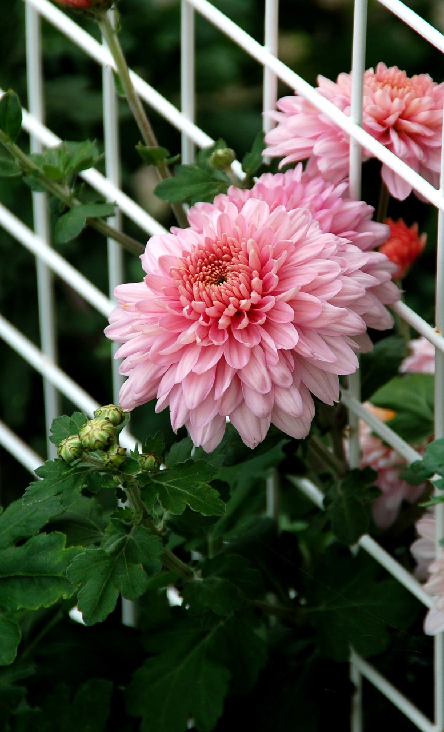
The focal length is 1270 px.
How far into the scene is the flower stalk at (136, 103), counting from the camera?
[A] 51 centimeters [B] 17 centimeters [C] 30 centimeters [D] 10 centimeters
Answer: A
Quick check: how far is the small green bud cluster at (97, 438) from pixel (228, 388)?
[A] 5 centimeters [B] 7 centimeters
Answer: A
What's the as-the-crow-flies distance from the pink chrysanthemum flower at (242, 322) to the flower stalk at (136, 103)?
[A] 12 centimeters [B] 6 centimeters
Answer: A
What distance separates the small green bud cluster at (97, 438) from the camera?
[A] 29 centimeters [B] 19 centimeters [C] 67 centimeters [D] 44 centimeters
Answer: D
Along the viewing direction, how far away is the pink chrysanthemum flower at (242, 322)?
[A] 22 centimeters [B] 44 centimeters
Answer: B
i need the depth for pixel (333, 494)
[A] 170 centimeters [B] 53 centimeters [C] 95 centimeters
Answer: B
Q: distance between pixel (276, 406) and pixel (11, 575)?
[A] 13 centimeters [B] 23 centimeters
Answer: A
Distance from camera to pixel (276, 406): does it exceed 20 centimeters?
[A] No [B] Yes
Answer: B
